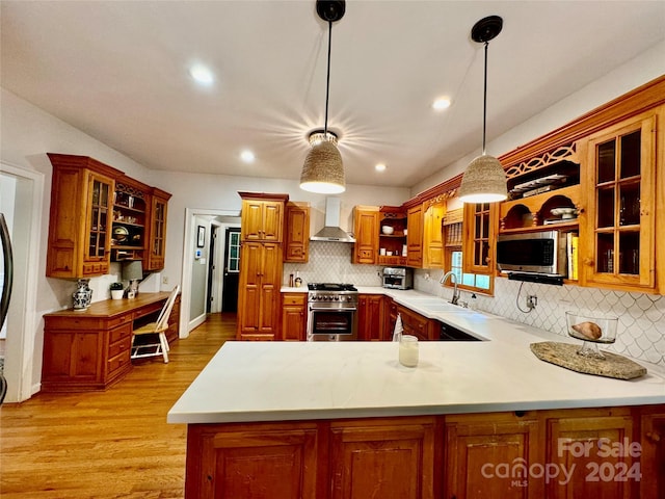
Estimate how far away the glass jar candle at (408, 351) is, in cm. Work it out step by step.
Endpoints: (409, 334), (408, 367)
Real span ≈ 17.2 cm
Apparent span = √((409 - 408)² + (367 - 334)²) = 33 px
Focal length ≈ 270 px
Depth = focal length × real span / apparent span = 270 × 17.2 / 33 = 140.7 cm
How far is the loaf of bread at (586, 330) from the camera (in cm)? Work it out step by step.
Endpoints: (571, 326), (602, 333)
Real span ≈ 17.0 cm
Apparent span = √((602 - 571)² + (333 - 326)²) = 32 px
Depth = focal length × real span / apparent span = 270 × 17.0 / 32 = 143.4 cm
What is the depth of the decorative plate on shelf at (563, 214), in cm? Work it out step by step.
Endpoints: (550, 213), (577, 213)
Real span ≈ 18.2 cm
Apparent span = 577 - 550 = 27 px
Depth = focal length × real span / apparent span = 270 × 18.2 / 27 = 182.0 cm
